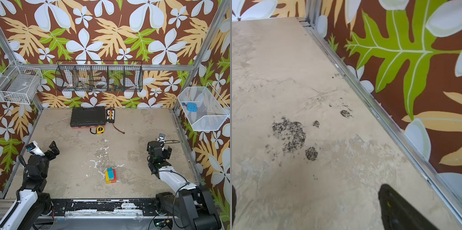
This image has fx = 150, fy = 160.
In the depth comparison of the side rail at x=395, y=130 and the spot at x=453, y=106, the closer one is the spot at x=453, y=106.
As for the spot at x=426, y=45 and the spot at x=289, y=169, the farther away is the spot at x=426, y=45.
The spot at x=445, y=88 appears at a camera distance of 11.2 inches.
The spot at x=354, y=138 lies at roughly 10.2 inches from the camera.
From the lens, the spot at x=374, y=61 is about 14.4 inches away.
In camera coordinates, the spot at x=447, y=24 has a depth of 10.1 inches.
